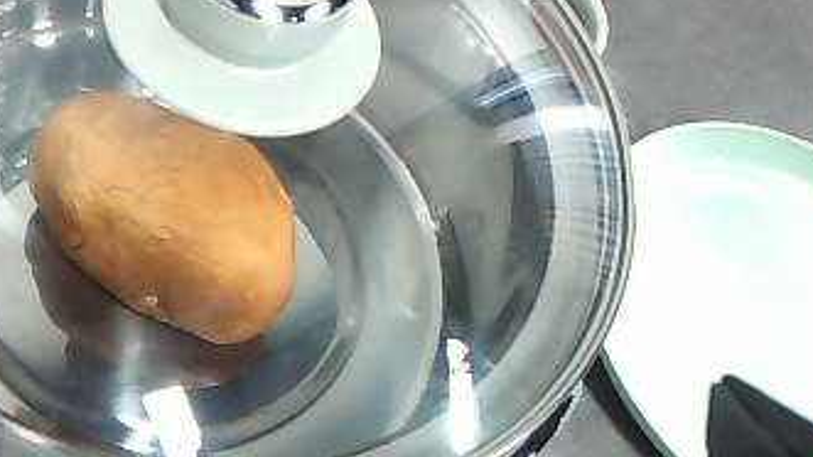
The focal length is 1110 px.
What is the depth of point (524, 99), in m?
0.366
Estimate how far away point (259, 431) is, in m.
0.369
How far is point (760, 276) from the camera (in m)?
0.517
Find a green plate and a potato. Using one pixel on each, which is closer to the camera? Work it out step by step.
Green plate: at (787, 273), depth ≈ 52.3 cm
Potato: at (170, 207), depth ≈ 32.4 cm
Depths: 32.4 < 52.3
Closer to the camera: potato
